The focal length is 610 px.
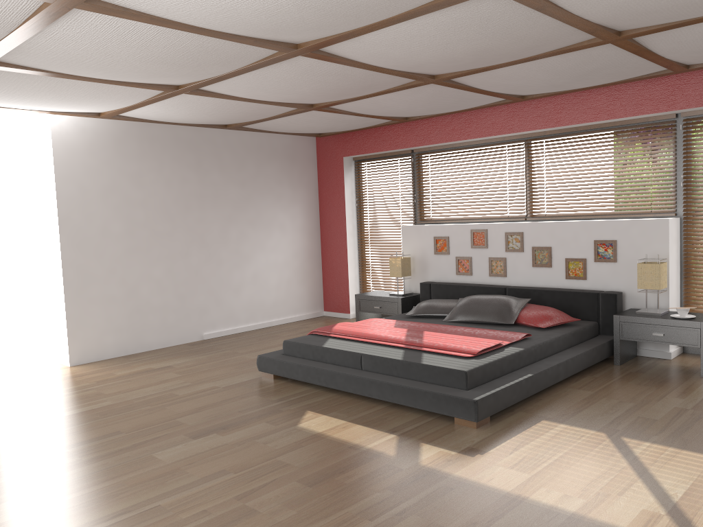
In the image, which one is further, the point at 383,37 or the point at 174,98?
the point at 174,98

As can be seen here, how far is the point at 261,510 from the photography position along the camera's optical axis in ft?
9.21

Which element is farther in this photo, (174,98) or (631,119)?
(631,119)

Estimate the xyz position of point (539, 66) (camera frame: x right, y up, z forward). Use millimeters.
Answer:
(1354, 1419, 4391)

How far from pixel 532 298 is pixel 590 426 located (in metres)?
2.26

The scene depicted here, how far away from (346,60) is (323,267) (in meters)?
4.48

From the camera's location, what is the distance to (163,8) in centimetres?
291

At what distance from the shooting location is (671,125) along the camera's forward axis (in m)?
5.30

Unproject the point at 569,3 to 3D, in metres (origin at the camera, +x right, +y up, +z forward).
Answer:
(1.11, 1.32, 3.09)

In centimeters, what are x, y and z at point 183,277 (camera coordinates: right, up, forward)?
(-187, -16, 677)

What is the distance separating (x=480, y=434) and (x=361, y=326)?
1932mm

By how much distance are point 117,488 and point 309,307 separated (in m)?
5.11

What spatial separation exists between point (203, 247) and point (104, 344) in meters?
1.51

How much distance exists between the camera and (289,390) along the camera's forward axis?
15.6 feet

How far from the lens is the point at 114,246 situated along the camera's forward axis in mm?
6202

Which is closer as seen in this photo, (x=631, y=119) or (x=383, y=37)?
(x=383, y=37)

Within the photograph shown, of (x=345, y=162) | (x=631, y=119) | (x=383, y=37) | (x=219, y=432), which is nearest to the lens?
(x=383, y=37)

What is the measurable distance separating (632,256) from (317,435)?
331 centimetres

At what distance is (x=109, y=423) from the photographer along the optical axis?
163 inches

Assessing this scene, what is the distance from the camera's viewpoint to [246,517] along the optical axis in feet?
9.01

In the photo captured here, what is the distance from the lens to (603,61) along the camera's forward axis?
4.31 meters

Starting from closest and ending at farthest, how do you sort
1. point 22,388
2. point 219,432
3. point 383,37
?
point 383,37, point 219,432, point 22,388

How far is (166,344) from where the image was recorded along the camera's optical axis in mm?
6641
